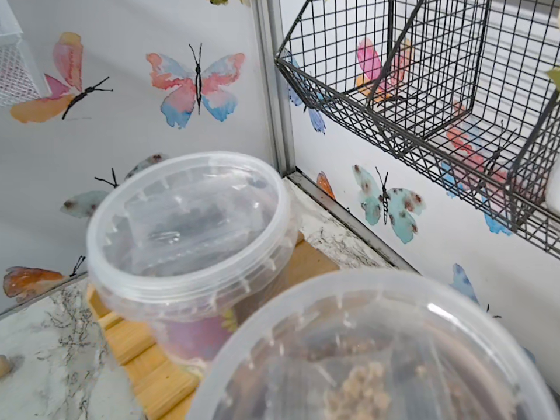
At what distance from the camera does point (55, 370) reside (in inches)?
20.66

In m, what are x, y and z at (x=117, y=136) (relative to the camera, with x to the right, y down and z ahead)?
(-0.222, -0.101, 0.625)

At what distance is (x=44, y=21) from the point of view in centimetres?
51.9

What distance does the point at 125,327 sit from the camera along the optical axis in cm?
20.1

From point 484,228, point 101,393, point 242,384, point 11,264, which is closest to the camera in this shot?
point 242,384

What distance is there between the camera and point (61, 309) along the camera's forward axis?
1.926 ft

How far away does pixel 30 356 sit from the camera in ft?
1.784

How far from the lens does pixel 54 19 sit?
20.55 inches

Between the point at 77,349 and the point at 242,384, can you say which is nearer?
the point at 242,384

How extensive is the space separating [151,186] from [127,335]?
71 mm

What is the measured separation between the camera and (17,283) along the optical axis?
2.160 feet

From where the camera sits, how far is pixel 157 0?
1.830ft

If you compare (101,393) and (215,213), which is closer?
(215,213)

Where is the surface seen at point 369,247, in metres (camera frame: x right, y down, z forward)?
(0.142, 0.054, 0.593)

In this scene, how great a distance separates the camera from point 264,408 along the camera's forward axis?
0.074m

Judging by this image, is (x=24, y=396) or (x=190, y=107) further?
(x=190, y=107)

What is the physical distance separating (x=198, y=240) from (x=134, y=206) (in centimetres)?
2.9

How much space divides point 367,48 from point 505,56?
0.619 feet

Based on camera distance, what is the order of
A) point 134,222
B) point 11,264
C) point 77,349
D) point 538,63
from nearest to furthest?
point 134,222, point 538,63, point 77,349, point 11,264

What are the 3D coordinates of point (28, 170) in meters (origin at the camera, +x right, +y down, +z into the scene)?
(-0.311, -0.052, 0.593)

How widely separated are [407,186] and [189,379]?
15.99 inches

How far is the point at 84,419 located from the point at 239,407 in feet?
1.555

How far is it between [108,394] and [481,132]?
0.473m
